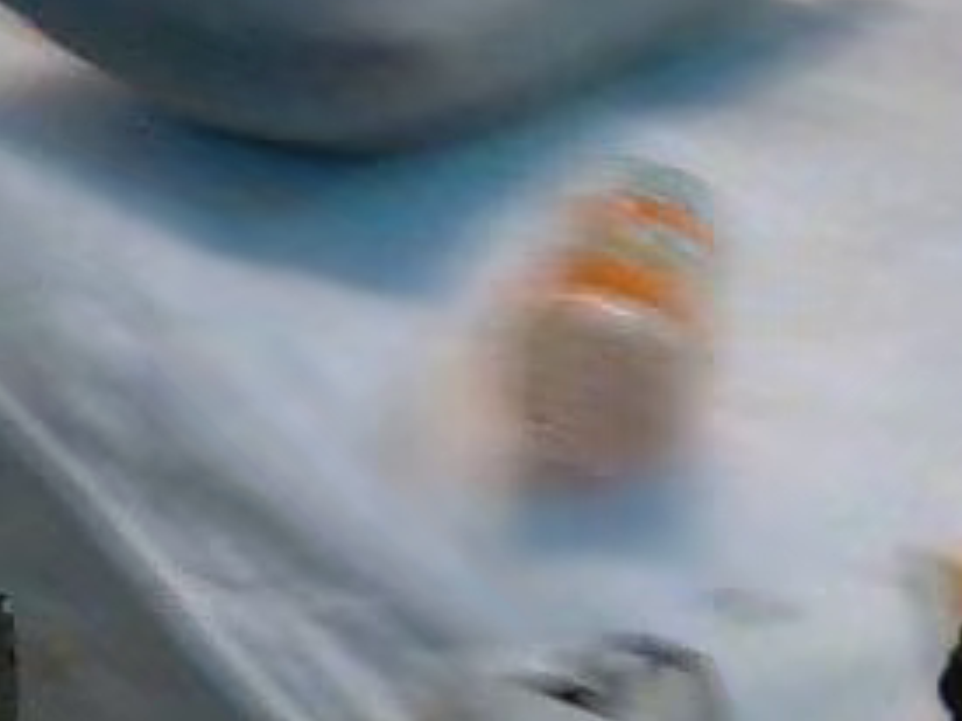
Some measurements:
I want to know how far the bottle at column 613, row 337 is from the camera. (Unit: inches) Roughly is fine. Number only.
14
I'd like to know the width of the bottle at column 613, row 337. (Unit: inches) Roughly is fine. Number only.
2
